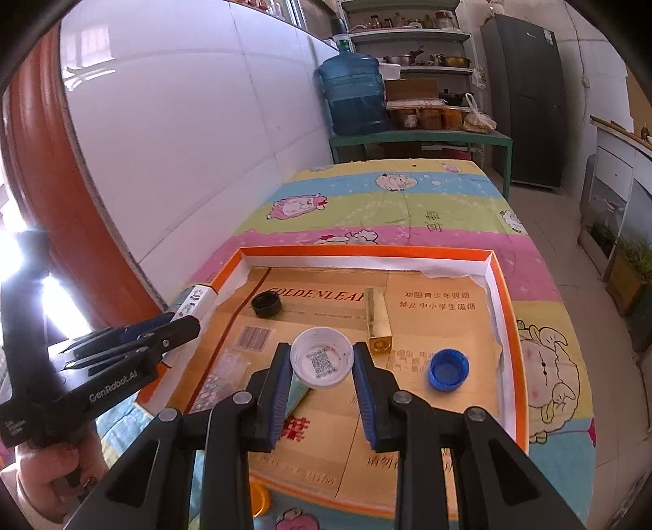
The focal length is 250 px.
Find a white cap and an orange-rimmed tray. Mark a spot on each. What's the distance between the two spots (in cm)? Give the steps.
White cap: pixel (322, 363), depth ≈ 11.5 cm
Orange-rimmed tray: pixel (503, 322), depth ≈ 16.5 cm
Offset in the image plane ≈ 14.9 cm
Depth offset = 16.5 - 11.5 = 5.0 cm
Straight-line distance = √(offset in the image plane² + depth offset²) = √(14.9² + 5.0²) = 15.7 cm
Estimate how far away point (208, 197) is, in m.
0.38
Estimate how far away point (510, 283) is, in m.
0.21
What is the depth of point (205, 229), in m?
0.39
